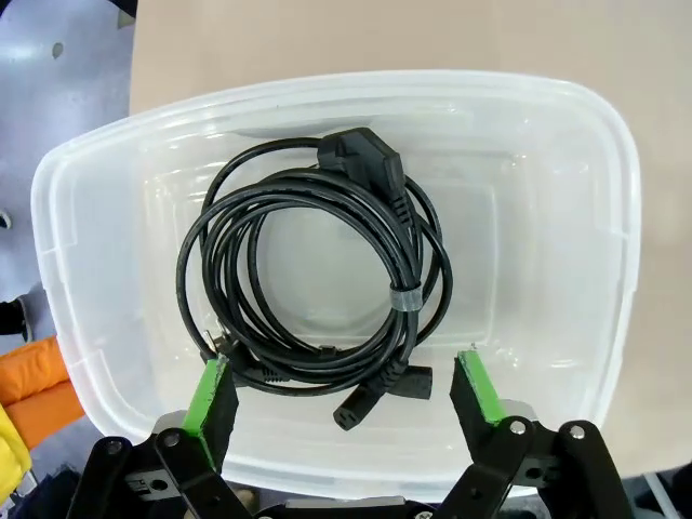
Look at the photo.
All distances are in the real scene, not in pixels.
What distance is there between the spot at pixel x=388, y=488 and the spot at pixel x=84, y=88? 173cm
Camera-to-spot at pixel x=657, y=110 range? 21cm
Can you tell how far the spot at pixel x=368, y=76 is from the camera? 14cm
Give me the range from the camera to the spot at pixel x=417, y=190. 24cm
What depth would a depth sensor at the camera report for the spot at pixel x=157, y=396? 28cm
What depth does the camera see the spot at pixel x=84, y=88 at? 123cm
